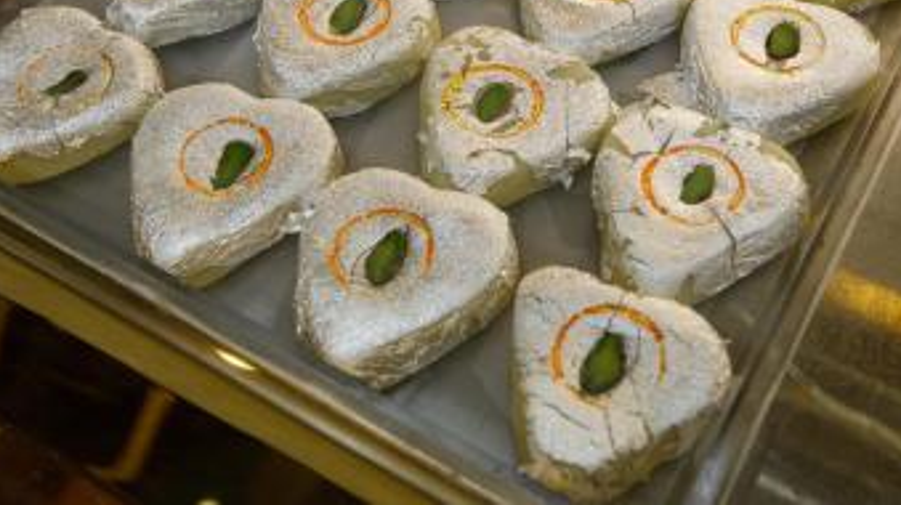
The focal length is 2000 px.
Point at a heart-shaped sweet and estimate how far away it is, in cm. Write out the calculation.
Pixel: (769, 62)
Edges: (649, 81), (878, 70)
Apparent size = √((878 - 649)² + (81 - 70)²) = 229 px
Physical size ≈ 5.2 cm
Depth = focal length × physical size / apparent size = 2000 × 5.2 / 229 = 45.4 cm
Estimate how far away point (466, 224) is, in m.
0.424
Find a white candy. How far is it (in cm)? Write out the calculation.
Pixel: (617, 413)
Edges: (570, 269), (641, 479)
Apparent size = √((641 - 570)² + (479 - 269)²) = 222 px
Physical size ≈ 4.4 cm
Depth = focal length × physical size / apparent size = 2000 × 4.4 / 222 = 39.6 cm
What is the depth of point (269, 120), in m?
0.450
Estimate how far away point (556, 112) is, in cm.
44.8
